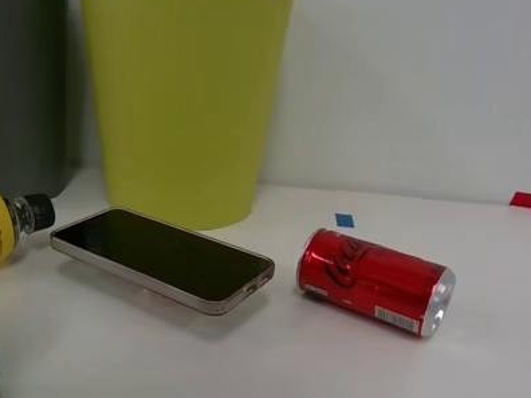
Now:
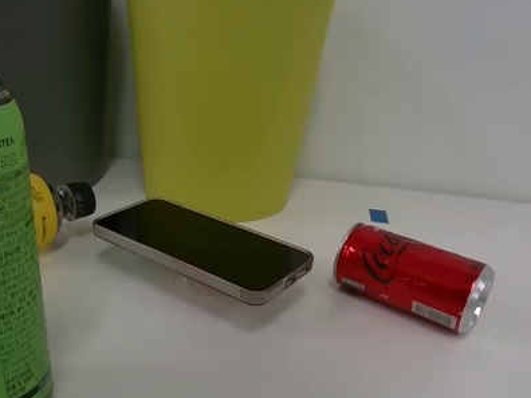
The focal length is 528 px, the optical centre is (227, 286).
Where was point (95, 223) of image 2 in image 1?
[53, 235]
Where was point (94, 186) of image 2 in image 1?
[54, 198]
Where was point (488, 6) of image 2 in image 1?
[445, 10]
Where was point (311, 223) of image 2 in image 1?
[277, 229]
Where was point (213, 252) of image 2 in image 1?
[173, 262]
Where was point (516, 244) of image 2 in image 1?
[480, 245]
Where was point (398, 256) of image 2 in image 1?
[360, 261]
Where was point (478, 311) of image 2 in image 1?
[440, 314]
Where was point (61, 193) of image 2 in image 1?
[17, 206]
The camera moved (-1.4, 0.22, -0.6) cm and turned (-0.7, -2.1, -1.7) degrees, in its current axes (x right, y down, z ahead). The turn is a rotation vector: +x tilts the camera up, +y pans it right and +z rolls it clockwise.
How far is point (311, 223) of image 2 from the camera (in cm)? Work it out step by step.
Same point in image 1: (277, 229)
Lens distortion: small
Without the rotation = (277, 229) rotated by (0.7, 2.1, 1.7) degrees = (298, 224)
Parallax in x = 298 - 311 = -13 px
Pixels from centre = 298 - 227 = 71 px
Depth = (focal length * move right - pixels from centre * move ahead) / parallax = (528 * (-1.4) - 71 * (-0.6)) / (-13) = (-739.2 - (-42.6)) / (-13) = -696.6 / (-13) = 53.6 cm
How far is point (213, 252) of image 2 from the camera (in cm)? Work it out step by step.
Same point in image 1: (173, 262)
Lens distortion: small
Without the rotation = (173, 262) rotated by (0.7, 2.1, 1.7) degrees = (193, 254)
Parallax in x = 193 - 213 = -20 px
Pixels from centre = 193 - 227 = -34 px
Depth = (focal length * move right - pixels from centre * move ahead) / parallax = (528 * (-1.4) - (-34) * (-0.6)) / (-20) = (-739.2 - 20.4) / (-20) = -759.6 / (-20) = 38.0 cm
